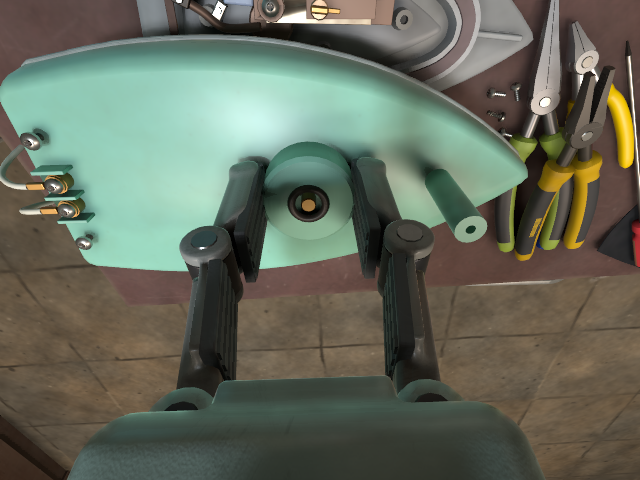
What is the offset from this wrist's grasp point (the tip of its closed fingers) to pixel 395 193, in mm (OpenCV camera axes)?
(38, -7, 17)

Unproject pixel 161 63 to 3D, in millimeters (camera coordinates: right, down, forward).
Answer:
(-56, -63, 122)

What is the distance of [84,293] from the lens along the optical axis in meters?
0.968

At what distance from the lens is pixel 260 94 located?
0.419 feet

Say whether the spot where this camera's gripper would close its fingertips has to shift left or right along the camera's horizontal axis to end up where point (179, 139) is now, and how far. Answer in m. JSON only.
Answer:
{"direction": "left", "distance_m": 0.052}

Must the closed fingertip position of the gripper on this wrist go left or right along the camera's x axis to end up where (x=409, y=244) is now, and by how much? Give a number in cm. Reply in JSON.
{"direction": "right", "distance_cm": 3.0}

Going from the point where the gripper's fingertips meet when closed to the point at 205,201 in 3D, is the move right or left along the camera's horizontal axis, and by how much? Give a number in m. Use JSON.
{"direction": "left", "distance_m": 0.047}

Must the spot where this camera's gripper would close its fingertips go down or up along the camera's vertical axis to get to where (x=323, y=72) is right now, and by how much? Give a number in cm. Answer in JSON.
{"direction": "up", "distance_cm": 4.8}

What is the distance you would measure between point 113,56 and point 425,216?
0.462 ft

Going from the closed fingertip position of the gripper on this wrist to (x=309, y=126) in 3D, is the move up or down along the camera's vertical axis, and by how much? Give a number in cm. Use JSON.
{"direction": "up", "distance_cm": 3.1}

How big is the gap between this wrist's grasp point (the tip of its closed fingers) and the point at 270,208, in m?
0.015

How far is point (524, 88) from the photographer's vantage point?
201 millimetres

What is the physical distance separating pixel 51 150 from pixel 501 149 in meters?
0.185

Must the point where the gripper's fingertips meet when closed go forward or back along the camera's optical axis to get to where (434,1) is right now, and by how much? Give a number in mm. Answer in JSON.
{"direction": "forward", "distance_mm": 36}

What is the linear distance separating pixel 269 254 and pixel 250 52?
8.9cm

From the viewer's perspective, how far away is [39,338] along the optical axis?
1.076 m

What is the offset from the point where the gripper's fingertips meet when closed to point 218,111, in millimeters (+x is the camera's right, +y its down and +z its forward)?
(-34, -35, -5)

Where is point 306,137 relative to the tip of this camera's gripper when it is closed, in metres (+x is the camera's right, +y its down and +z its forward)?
(-0.001, -0.027, 0.002)

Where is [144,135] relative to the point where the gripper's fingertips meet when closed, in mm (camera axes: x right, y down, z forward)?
(-65, -28, 0)

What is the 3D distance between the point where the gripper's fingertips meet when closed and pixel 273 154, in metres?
0.027
